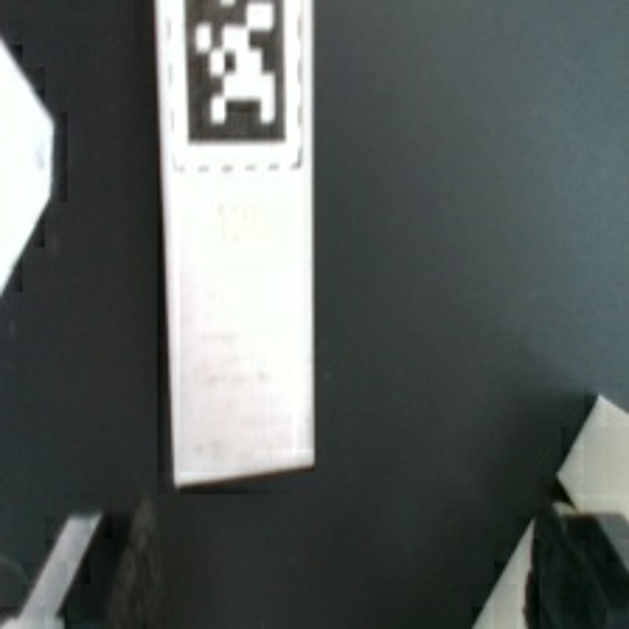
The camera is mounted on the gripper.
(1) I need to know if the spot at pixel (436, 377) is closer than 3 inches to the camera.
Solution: no
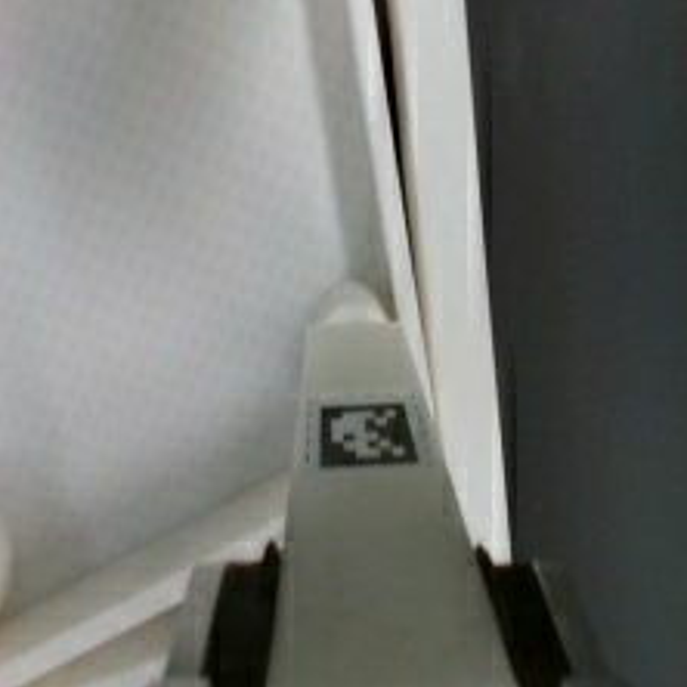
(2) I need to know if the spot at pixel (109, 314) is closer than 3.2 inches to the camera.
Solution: no
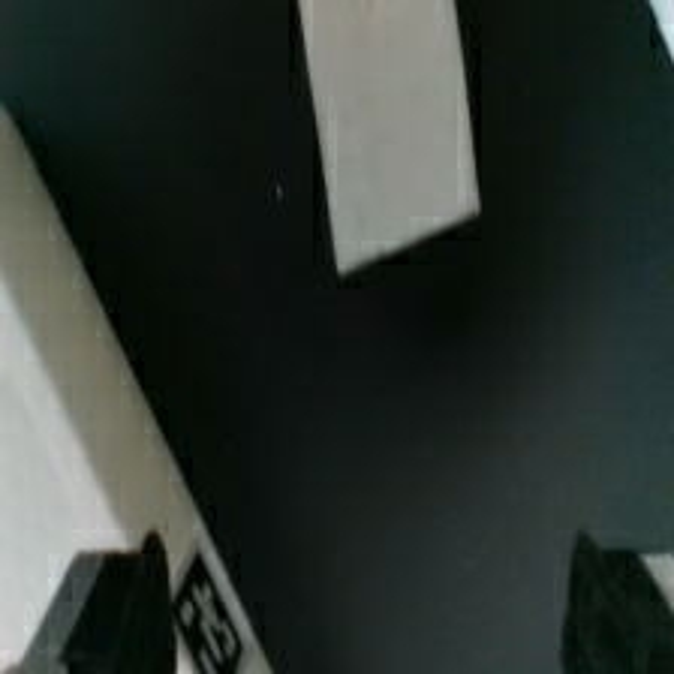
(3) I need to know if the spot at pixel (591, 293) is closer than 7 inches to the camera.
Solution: yes
